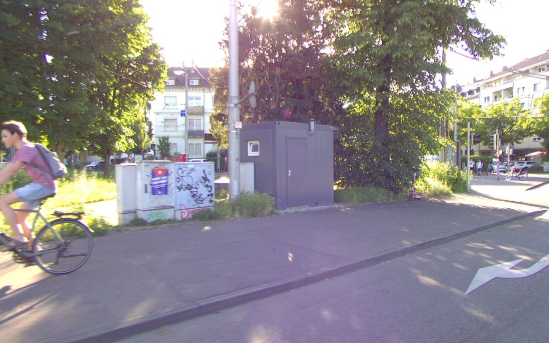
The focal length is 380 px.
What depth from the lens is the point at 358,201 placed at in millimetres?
13314

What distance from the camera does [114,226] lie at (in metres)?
8.08

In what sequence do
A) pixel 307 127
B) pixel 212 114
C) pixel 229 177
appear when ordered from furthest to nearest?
1. pixel 212 114
2. pixel 307 127
3. pixel 229 177

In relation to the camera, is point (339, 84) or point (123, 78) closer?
point (339, 84)

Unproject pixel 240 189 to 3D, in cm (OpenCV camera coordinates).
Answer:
(-101, 52, 1148)

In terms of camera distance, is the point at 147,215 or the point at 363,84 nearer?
the point at 147,215

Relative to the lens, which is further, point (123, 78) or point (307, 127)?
point (123, 78)

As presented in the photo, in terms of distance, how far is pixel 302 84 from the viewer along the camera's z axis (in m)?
18.2

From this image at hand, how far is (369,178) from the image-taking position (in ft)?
51.6

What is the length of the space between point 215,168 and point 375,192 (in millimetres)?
7001

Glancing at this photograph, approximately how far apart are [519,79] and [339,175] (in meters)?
69.7

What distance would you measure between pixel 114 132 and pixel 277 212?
18101 millimetres

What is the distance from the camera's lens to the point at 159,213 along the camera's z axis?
9031 mm

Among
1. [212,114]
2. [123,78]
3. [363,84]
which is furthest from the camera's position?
[123,78]

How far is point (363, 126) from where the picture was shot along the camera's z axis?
55.5 feet

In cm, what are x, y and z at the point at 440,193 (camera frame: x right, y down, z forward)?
(732, 95, 1706)

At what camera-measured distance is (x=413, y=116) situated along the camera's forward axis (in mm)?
15883

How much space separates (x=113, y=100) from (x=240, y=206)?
25.0 meters

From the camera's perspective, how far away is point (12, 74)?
52.5ft

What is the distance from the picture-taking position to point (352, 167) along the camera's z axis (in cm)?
1634

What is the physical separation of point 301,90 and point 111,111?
15.8 m

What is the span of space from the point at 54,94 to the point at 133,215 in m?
12.1

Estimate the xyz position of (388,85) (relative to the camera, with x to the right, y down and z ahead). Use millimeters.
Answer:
(4948, -3607, 16684)
